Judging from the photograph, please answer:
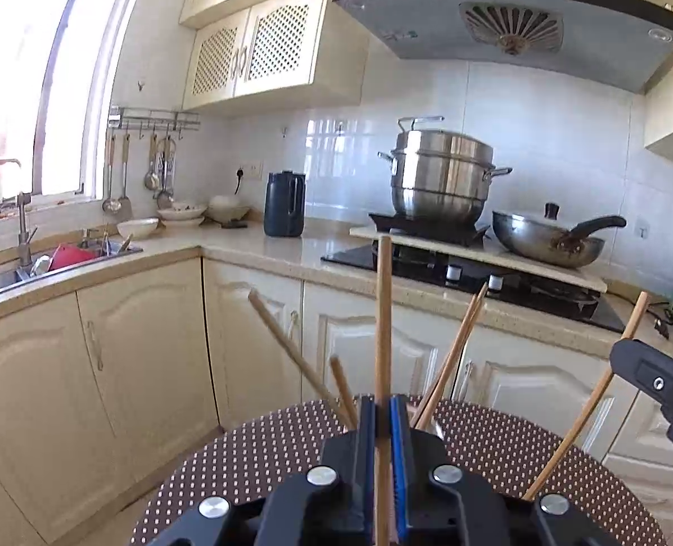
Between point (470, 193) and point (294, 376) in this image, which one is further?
point (294, 376)

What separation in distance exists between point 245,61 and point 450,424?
1.39 metres

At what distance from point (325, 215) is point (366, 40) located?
787 millimetres

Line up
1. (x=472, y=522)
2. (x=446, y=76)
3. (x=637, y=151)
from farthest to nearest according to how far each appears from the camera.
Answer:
(x=446, y=76) > (x=637, y=151) > (x=472, y=522)

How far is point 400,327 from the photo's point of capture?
0.74m

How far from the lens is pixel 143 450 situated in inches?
35.21

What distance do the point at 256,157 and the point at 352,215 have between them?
0.61 metres

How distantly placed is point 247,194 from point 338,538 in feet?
5.75

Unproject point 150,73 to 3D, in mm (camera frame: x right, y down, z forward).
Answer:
(-841, -905, 1184)

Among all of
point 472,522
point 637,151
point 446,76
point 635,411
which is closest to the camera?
point 472,522

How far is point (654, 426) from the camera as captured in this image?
447mm

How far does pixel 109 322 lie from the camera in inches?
30.69

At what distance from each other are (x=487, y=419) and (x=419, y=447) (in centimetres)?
42.2

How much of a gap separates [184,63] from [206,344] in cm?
128.6

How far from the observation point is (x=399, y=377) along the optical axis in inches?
30.03

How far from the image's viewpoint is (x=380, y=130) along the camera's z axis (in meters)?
1.28

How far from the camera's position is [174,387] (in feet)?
3.30

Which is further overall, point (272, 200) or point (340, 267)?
point (272, 200)

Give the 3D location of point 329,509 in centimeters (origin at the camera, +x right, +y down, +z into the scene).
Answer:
(-0.3, 5.3, 6.6)

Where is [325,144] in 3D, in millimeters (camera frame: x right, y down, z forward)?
(-58, -552, 1417)

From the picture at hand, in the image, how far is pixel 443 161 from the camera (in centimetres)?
81.1

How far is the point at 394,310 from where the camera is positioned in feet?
2.41

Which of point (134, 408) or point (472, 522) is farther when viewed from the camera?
point (134, 408)
